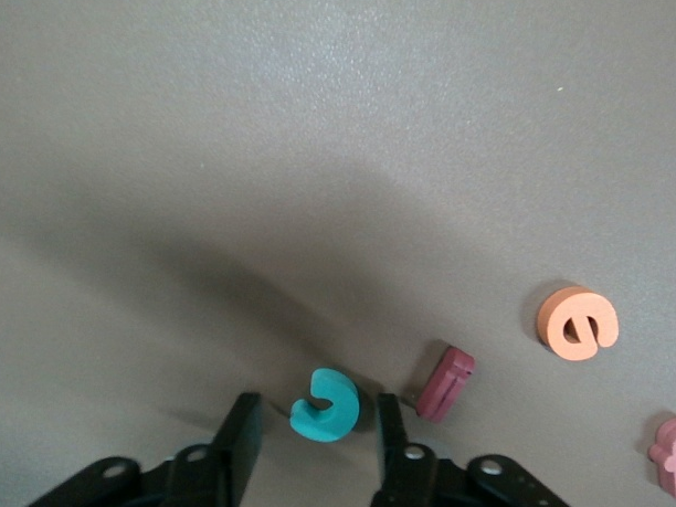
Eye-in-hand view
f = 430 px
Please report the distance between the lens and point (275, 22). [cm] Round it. 13
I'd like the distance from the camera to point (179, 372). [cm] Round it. 15
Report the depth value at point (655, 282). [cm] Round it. 15
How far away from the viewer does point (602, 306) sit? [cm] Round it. 14
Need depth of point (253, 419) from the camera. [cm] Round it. 15
